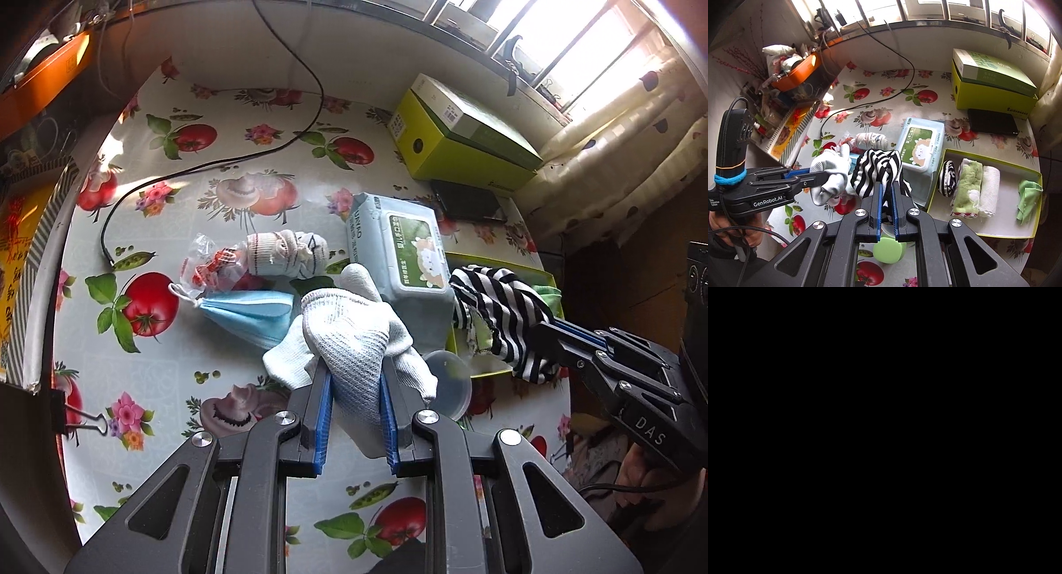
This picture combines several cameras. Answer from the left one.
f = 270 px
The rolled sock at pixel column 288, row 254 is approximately 48 mm in width.
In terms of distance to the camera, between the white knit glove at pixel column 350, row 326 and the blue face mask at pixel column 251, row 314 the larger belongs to the blue face mask.
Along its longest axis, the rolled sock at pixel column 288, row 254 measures 79 mm.
